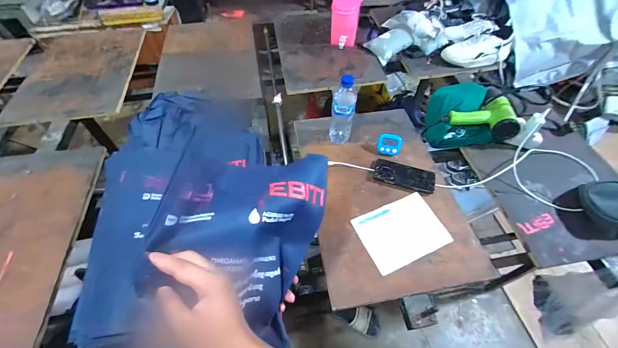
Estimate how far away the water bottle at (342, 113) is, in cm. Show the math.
Opposite edges: (348, 74), (337, 144)
Actual span across the view ≈ 20.8 cm
Apparent span = √((348 − 337)² + (144 − 74)²) = 71 px
Focal length ≈ 280 px
Distance from the camera = focal length × actual span ÷ apparent span = 280 × 20.8 ÷ 71 = 82.0 cm
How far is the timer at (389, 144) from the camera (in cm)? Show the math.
Opposite edges: (376, 144), (402, 144)
Actual span across the view ≈ 7.9 cm
Apparent span = 402 − 376 = 26 px
Distance from the camera = focal length × actual span ÷ apparent span = 280 × 7.9 ÷ 26 = 85.1 cm
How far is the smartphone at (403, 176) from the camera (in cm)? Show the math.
Opposite edges: (370, 167), (435, 184)
Actual span across the view ≈ 19.0 cm
Apparent span = √((435 − 370)² + (184 − 167)²) = 67 px
Distance from the camera = focal length × actual span ÷ apparent span = 280 × 19.0 ÷ 67 = 79.4 cm
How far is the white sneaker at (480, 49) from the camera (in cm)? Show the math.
Opposite edges: (440, 54), (512, 44)
Actual span across the view ≈ 28.8 cm
Apparent span = √((512 − 440)² + (54 − 44)²) = 73 px
Distance from the camera = focal length × actual span ÷ apparent span = 280 × 28.8 ÷ 73 = 110.5 cm
